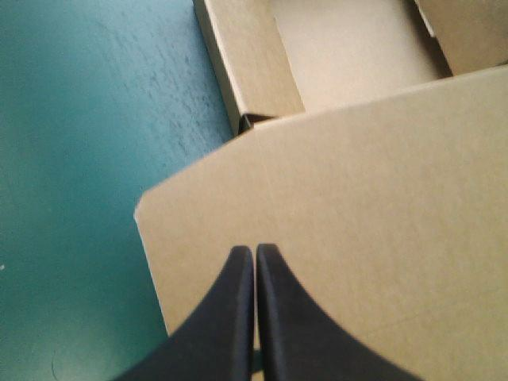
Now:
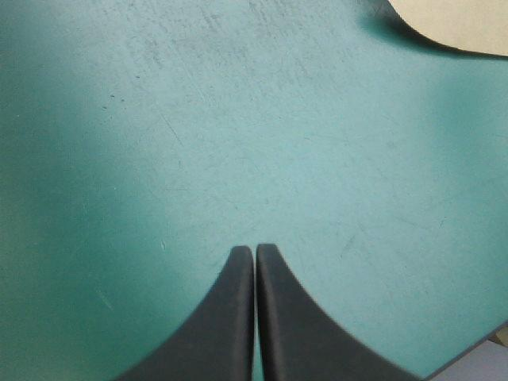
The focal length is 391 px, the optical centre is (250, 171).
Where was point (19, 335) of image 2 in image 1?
out of view
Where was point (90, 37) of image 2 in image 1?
[114, 117]
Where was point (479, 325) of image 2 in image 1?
out of view
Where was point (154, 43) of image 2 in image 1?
[178, 123]
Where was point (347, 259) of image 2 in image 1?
hidden
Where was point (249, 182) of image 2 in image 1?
hidden
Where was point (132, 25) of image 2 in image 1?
[156, 102]
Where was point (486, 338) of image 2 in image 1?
out of view
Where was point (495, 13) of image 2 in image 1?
out of view
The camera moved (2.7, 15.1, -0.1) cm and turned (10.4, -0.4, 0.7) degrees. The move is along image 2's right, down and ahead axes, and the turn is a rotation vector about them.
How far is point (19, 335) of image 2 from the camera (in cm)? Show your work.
Same point in image 1: out of view, so can't triangulate
Depth by eye ≈ 27.2 cm
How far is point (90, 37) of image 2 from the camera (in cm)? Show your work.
Same point in image 1: (114, 117)
Lens distortion: small
Corrected for the turn = (114, 117) rotated by (-10.4, 0.4, -0.7) degrees = (118, 190)
Shift in y = 190 - 37 = 153 px
Pixels from centre = 190 - 171 = 19 px
Depth = (focal length * move down - pixels from centre * move ahead) / shift = (391 * 15.1 - 19 * (-0.1)) / 153 = (5904.1 - (-1.9)) / 153 = 5906 / 153 = 38.6 cm
